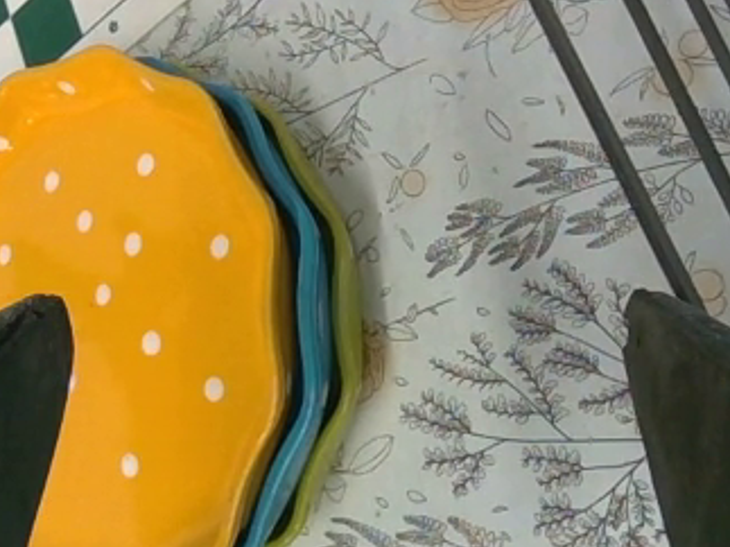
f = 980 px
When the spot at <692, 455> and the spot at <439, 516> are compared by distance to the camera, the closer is the spot at <692, 455>.
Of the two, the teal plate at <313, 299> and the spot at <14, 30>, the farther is the spot at <14, 30>.
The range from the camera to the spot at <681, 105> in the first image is 0.28m.
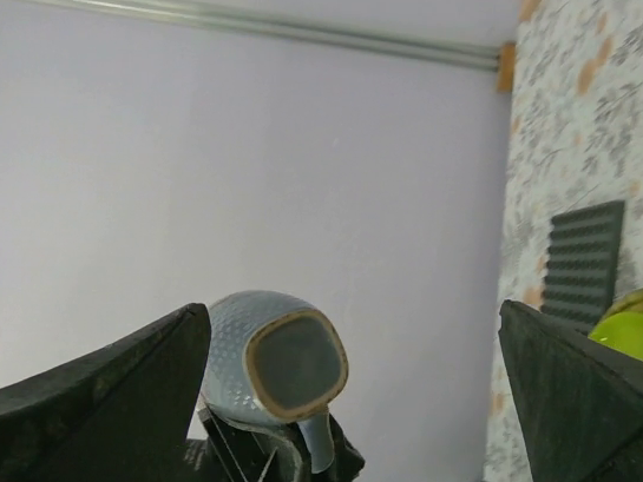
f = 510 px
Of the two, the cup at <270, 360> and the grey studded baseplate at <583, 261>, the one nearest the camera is the cup.
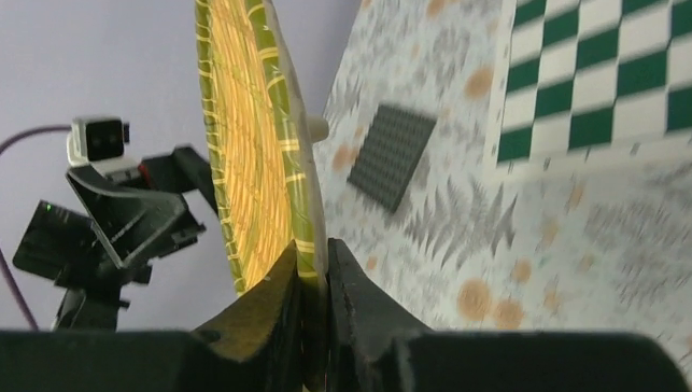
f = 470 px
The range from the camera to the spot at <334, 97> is 0.83m.
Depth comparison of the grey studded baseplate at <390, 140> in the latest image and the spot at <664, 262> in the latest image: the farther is the grey studded baseplate at <390, 140> in the latest image.
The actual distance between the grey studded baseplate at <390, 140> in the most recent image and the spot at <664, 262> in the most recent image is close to 0.36m.
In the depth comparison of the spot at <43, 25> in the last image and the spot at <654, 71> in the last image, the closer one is the spot at <654, 71> in the last image.
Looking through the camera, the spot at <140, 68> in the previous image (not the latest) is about 0.92m away.
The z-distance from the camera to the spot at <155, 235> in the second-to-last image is 0.85m.
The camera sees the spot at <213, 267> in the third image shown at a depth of 0.89m.
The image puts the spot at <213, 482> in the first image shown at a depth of 0.31m.
